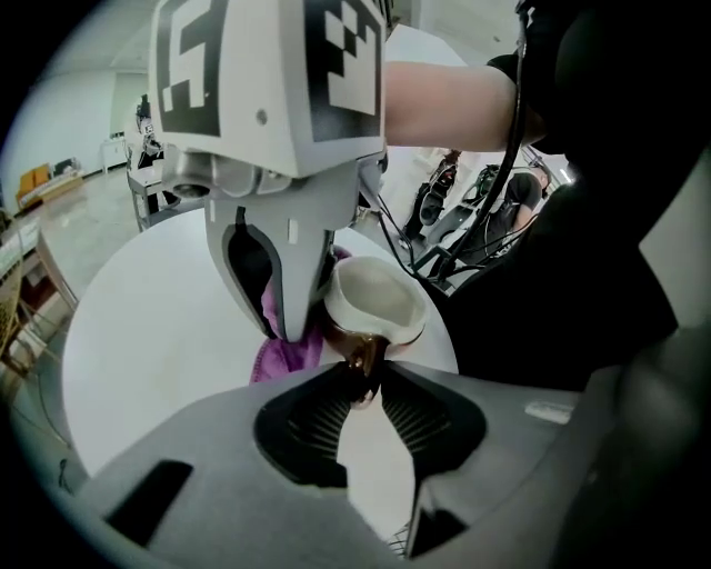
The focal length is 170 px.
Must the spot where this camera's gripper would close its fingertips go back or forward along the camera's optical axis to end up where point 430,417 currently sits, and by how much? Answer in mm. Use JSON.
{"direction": "back", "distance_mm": 64}

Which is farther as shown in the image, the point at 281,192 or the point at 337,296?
the point at 337,296

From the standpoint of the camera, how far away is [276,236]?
9.1 centimetres

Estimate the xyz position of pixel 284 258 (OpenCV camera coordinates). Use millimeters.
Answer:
(-46, -13, 97)

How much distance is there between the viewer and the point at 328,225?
0.082m

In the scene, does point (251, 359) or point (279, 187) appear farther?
point (251, 359)

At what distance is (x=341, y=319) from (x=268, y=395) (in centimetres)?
6.4

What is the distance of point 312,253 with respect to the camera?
3.70 inches

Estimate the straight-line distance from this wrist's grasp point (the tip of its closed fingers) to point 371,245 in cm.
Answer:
30.6

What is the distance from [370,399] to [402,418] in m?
0.026

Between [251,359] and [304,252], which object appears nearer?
[304,252]

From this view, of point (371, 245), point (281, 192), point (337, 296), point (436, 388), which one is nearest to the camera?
point (436, 388)

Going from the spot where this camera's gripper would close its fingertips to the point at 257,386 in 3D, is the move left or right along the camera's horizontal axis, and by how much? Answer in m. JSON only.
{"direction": "left", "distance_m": 0.047}

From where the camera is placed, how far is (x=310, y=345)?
0.405 feet

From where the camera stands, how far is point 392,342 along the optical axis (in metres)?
0.105

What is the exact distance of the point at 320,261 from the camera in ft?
0.315

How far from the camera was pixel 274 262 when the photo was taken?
10.0cm

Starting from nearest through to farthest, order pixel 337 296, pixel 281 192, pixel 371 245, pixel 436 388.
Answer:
pixel 436 388
pixel 281 192
pixel 337 296
pixel 371 245

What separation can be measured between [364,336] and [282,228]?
82 mm

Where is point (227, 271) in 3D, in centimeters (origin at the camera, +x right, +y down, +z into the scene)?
(-10.6, -0.6, 11.4)

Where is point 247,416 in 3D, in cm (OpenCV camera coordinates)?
(-3.2, 3.8, 3.4)

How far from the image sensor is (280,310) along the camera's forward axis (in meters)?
0.116

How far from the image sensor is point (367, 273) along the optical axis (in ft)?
0.450

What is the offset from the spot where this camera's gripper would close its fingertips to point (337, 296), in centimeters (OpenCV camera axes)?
(-2.3, -4.2, 0.0)

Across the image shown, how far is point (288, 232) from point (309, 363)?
0.327 ft

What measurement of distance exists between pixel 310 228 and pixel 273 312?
78 millimetres
